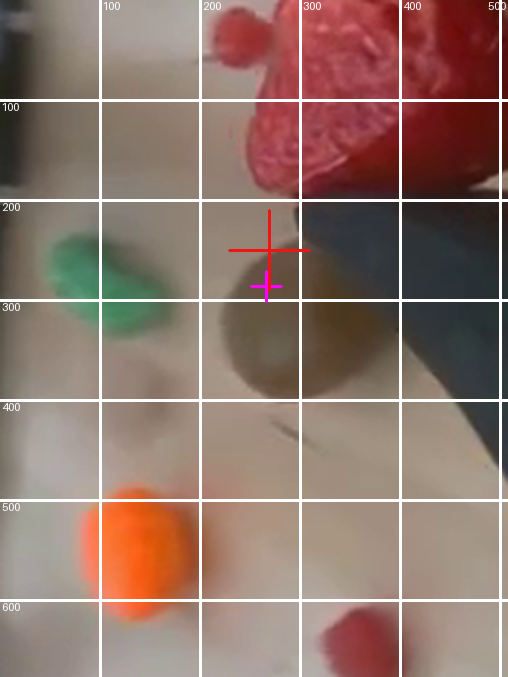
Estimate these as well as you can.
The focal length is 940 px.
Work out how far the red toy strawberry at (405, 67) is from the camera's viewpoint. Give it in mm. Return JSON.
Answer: {"value_mm": 85}
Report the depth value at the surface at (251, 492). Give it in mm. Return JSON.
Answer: {"value_mm": 399}
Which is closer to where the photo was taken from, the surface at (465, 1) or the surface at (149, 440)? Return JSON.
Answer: {"value": "surface at (465, 1)"}
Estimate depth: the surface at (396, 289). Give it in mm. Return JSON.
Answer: {"value_mm": 84}
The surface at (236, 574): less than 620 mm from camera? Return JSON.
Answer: {"value": true}
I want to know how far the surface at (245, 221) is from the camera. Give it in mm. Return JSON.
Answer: {"value_mm": 393}
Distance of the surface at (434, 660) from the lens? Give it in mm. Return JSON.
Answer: {"value_mm": 327}
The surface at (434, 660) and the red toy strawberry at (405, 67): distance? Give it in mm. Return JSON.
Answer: {"value_mm": 275}
